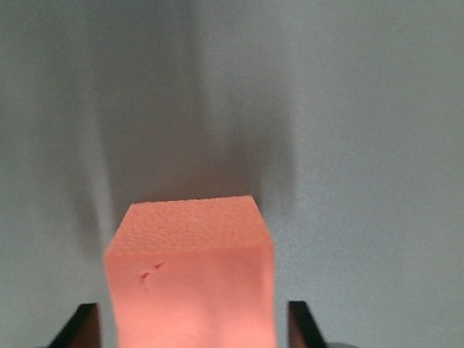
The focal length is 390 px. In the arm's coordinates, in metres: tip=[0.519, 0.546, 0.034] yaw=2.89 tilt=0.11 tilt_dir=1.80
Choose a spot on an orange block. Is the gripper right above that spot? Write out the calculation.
Orange block: pixel (192, 303)
Spot straight below the gripper: (193, 314)
Gap right in the picture: about 0.000 m
Gap up in the picture: about 0.020 m
Picture right, in the arm's axes = (cos(yaw), sin(yaw)) = (cos(2.89), sin(2.89)) = (-0.969, 0.249)
Picture up, in the arm's axes = (-sin(yaw), cos(yaw)) = (-0.249, -0.969)
Move = gap right * picture right + gap up * picture up = 0.000 * (-0.969, 0.249) + 0.020 * (-0.249, -0.969) = (-0.005, -0.019) m
Goal = tip + move = (0.519, 0.546) + (-0.005, -0.019) = (0.514, 0.527) m
Length of the move = sqrt((-0.005)^2 + (-0.019)^2) = 0.01965 m
Lined up (within 0.02 m)? 0.01965 < 0.02, so yes
